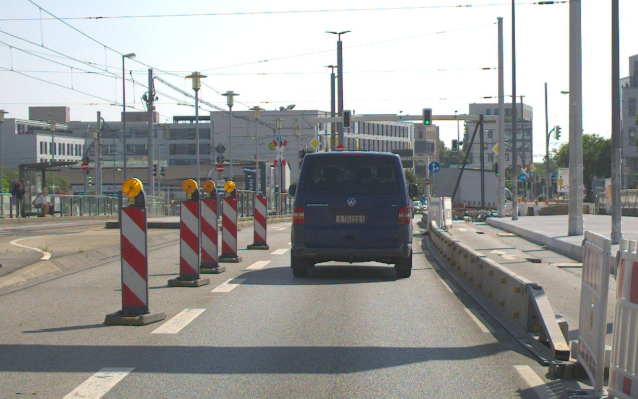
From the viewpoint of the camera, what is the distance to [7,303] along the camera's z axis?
62.8 feet

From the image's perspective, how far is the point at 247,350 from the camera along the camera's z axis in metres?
14.2

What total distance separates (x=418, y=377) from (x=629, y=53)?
23.2 meters

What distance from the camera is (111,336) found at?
50.6ft

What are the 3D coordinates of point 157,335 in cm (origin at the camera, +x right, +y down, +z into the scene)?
(-151, 126, 1546)

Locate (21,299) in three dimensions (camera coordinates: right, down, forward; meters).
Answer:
(-3.54, 1.19, 19.76)

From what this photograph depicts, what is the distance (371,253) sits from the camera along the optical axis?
24.3m

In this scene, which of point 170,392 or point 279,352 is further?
point 279,352

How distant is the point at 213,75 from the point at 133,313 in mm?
33992

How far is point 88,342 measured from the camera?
1484cm

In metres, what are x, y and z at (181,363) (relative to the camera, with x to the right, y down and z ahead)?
(-1.10, 1.30, 13.25)

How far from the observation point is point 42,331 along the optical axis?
51.6 feet

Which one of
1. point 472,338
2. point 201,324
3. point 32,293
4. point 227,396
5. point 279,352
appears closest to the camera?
point 227,396

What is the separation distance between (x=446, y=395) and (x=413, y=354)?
2636 millimetres

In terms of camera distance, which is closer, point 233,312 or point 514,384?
point 514,384

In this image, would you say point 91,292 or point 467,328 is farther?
point 91,292

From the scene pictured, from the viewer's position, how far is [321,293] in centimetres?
2126

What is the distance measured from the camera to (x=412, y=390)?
38.6 ft

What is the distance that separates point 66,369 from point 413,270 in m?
12.7

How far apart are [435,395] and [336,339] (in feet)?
12.5

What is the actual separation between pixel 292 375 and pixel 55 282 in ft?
35.6

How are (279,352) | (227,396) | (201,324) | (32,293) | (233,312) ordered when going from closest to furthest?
(227,396)
(279,352)
(201,324)
(233,312)
(32,293)

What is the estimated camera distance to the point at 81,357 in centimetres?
1363
